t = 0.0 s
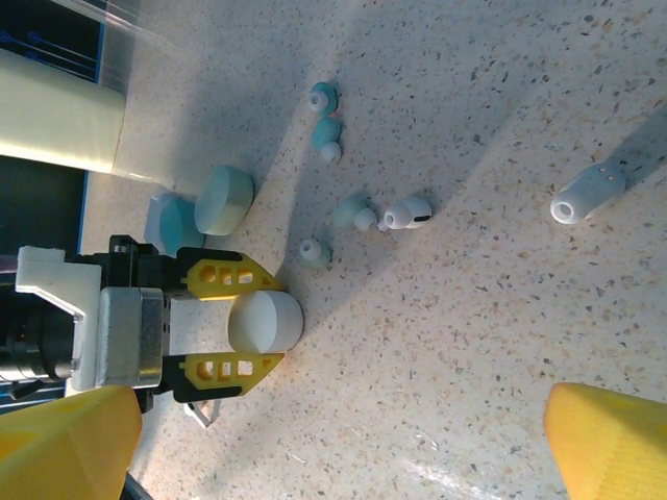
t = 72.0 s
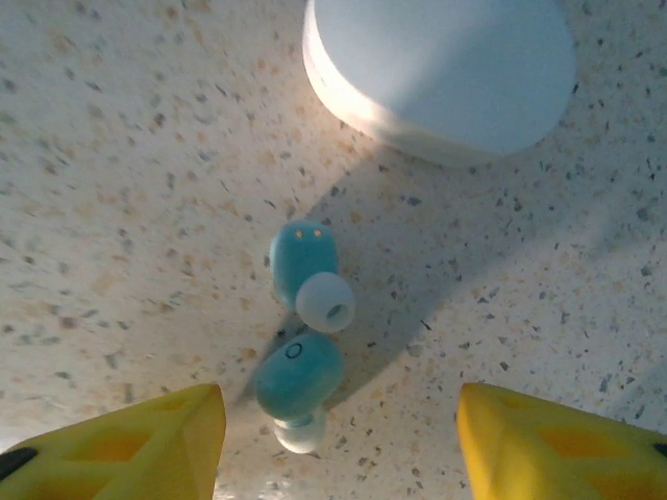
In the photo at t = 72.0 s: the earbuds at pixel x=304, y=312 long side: 25 millimetres
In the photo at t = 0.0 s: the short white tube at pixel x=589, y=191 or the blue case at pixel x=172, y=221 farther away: the blue case
